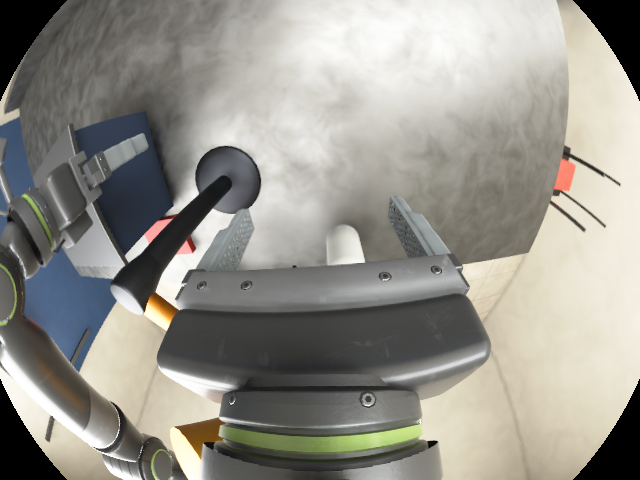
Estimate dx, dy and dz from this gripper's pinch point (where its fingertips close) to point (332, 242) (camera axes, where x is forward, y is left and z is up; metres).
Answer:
(0.215, -0.023, -0.026)

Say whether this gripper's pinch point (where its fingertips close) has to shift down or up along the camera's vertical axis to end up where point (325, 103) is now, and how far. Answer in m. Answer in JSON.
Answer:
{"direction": "up", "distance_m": 0.193}

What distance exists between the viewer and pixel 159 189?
13.01 inches

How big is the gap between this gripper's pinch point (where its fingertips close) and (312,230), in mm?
259

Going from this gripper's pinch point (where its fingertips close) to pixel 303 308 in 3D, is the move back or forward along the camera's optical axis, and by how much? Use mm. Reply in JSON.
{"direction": "back", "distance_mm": 98}

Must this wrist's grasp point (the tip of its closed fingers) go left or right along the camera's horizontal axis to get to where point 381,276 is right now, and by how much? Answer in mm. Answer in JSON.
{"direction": "right", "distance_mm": 22}

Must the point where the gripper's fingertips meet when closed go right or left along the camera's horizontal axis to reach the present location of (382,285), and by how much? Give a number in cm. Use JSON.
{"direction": "right", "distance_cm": 2.2}

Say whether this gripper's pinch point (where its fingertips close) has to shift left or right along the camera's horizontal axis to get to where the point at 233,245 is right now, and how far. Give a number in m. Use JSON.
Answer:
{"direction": "left", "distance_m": 0.055}

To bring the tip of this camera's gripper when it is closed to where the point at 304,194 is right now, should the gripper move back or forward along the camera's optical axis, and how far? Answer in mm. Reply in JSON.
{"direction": "forward", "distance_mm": 213}

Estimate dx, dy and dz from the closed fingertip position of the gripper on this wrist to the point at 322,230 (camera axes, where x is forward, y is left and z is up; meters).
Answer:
(0.259, -0.006, -0.002)

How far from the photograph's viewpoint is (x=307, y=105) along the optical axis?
284 millimetres

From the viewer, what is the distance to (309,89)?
10.56 inches

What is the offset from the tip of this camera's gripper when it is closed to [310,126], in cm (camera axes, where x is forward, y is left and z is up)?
(14.2, 1.5, 16.1)

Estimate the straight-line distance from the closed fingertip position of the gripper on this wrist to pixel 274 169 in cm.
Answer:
22.5

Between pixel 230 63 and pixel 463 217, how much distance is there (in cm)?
55.0

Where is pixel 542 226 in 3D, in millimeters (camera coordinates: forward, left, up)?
(1292, -2304, 140)

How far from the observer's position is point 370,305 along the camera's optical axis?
0.209ft

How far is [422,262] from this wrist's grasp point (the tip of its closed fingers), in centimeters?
10.2

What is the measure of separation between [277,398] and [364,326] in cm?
3.1

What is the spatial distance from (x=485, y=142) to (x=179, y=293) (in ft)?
1.65
